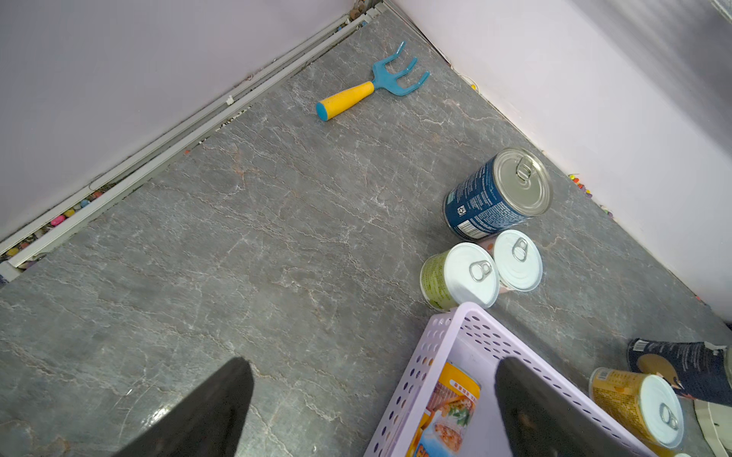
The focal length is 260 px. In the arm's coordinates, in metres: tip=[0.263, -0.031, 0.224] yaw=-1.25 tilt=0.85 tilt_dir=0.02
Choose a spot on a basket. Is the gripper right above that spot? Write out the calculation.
Basket: pixel (481, 345)
Spot straight below the gripper: (307, 337)
Error right in the picture ~ 0.213 m
Error up in the picture ~ -0.013 m
Picture right, in the arm's axes = (cos(yaw), sin(yaw)) = (cos(-1.25), sin(-1.25)) = (0.315, -0.949)
Picture up, in the arm's axes = (-sin(yaw), cos(yaw)) = (0.949, 0.315)
Move = error right * picture right + error up * picture up = 0.213 * (0.315, -0.949) + (-0.013) * (0.949, 0.315) = (0.055, -0.206) m
New position = tip + move = (0.263, -0.031) + (0.055, -0.206) = (0.318, -0.237) m
Distance to move = sqrt(0.055**2 + (-0.206)**2) = 0.213 m
Lined up (within 0.02 m)? 0.213 >= 0.02, so no
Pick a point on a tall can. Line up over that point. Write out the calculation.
Tall can: pixel (504, 194)
Spot straight below the gripper: (307, 337)
Error right in the picture ~ 0.197 m
Error up in the picture ~ 0.141 m
Picture right, in the arm's axes = (cos(yaw), sin(yaw)) = (cos(-1.25), sin(-1.25)) = (0.315, -0.949)
Picture up, in the arm's axes = (-sin(yaw), cos(yaw)) = (0.949, 0.315)
Move = error right * picture right + error up * picture up = 0.197 * (0.315, -0.949) + 0.141 * (0.949, 0.315) = (0.196, -0.143) m
New position = tip + move = (0.263, -0.031) + (0.196, -0.143) = (0.459, -0.174) m
Distance to move = sqrt(0.196**2 + (-0.143)**2) = 0.243 m
Already lined up (within 0.02 m)? 0.243 >= 0.02, so no
